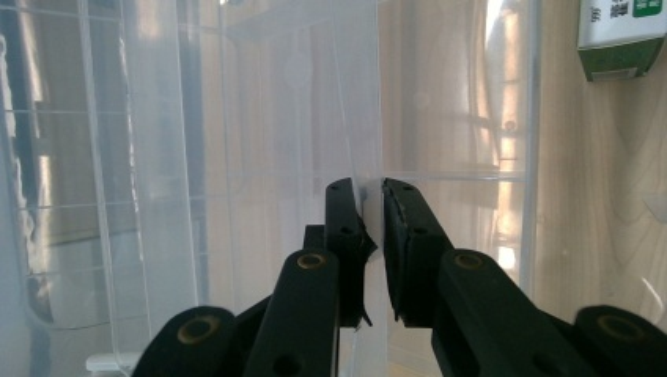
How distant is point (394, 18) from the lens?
0.293 m

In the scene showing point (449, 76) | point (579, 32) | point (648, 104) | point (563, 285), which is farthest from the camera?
point (449, 76)

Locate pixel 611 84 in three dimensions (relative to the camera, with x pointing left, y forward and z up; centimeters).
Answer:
(-17.3, 21.0, 6.4)

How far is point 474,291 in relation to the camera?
0.063 metres

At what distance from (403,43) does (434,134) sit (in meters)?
0.083

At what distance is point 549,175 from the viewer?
235 millimetres

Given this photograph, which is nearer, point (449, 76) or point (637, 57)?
point (637, 57)

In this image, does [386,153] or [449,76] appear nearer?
[449,76]

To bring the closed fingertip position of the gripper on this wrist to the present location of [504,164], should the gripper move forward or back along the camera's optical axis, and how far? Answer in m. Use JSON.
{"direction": "forward", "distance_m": 0.139}

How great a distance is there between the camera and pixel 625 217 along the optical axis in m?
0.212

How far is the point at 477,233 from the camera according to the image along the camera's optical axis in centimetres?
26.9

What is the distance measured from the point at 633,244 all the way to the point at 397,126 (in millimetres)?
183

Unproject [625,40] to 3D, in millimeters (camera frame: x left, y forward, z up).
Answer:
(-116, 134, 58)

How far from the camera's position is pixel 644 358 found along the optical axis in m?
0.050

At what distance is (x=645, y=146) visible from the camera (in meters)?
0.203

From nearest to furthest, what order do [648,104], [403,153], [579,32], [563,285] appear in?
[579,32]
[648,104]
[563,285]
[403,153]

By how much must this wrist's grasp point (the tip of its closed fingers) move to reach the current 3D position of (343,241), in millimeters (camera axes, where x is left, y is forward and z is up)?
(8, -33, -6)

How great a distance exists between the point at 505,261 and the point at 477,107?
12.0 centimetres

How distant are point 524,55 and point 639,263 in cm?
15.3

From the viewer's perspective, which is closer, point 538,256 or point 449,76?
point 538,256

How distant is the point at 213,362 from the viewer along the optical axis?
0.166ft

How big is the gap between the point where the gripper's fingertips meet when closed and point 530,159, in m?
0.185

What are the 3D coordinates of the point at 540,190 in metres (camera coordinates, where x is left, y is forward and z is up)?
(-0.147, 0.239, -0.003)

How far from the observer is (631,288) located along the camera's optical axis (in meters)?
0.214

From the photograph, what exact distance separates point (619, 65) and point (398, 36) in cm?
16.5

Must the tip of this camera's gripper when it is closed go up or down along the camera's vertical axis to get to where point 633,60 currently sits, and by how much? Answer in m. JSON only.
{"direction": "up", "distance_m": 0.067}
